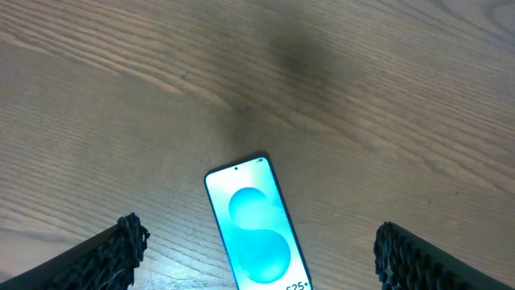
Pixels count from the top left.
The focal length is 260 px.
How far past the fingertips, in the pointing direction, is the phone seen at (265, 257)? Roughly 12.4 centimetres.
For alignment with the phone, how should the TCP move sideways and vertically in the tool frame? Roughly 0.7 centimetres to the right and 15.5 centimetres down.
